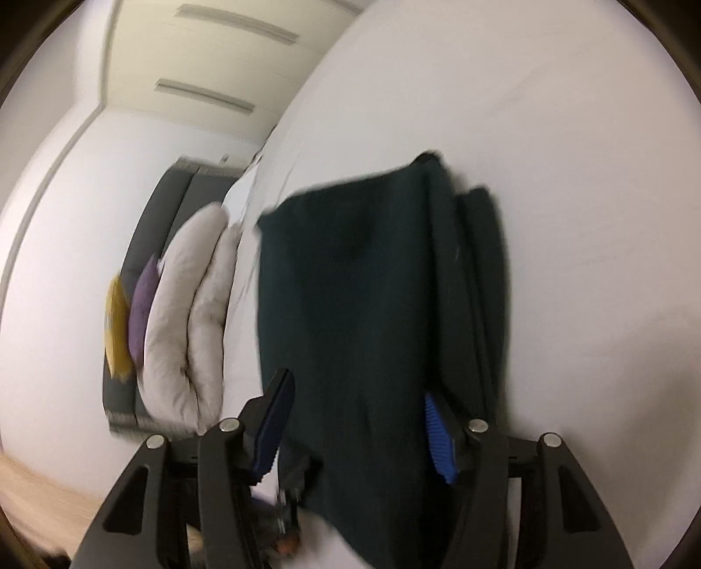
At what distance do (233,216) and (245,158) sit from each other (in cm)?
143.0

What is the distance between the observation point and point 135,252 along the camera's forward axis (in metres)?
1.319

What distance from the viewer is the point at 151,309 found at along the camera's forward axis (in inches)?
29.84

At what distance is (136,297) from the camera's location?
837 mm

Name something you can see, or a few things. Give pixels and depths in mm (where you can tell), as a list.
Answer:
- garment (363, 306)
- purple cushion (143, 310): 803 mm

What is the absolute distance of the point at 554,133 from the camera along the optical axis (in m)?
0.073

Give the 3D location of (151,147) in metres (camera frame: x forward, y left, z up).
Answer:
(1.619, 1.774, 1.378)

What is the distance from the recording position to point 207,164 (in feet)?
5.917

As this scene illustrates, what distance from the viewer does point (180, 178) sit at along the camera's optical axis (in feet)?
5.345

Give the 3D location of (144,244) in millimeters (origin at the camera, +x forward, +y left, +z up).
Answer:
(1359, 1348, 379)

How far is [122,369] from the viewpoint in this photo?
0.767m

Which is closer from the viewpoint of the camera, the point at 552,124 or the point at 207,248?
the point at 552,124

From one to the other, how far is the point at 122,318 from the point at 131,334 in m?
0.083

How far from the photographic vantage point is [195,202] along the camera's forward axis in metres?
1.620

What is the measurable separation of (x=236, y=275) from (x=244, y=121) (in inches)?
84.63

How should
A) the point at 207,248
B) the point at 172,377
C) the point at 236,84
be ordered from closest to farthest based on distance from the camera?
1. the point at 172,377
2. the point at 207,248
3. the point at 236,84

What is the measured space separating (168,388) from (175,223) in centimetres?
133.0

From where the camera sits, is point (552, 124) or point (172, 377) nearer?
point (552, 124)
